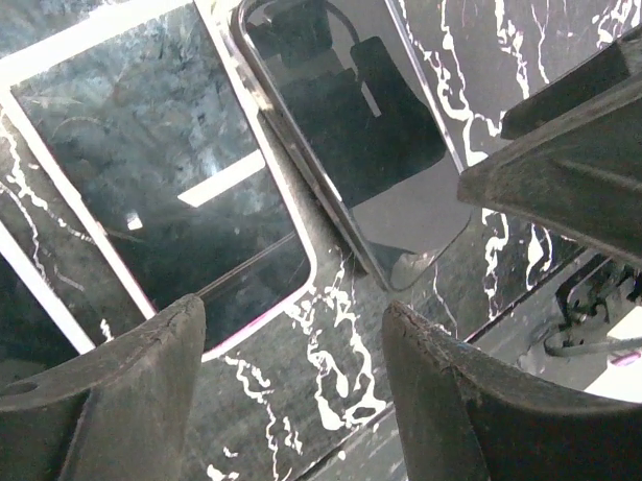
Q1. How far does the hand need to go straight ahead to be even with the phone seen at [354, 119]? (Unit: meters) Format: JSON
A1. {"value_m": 0.101}

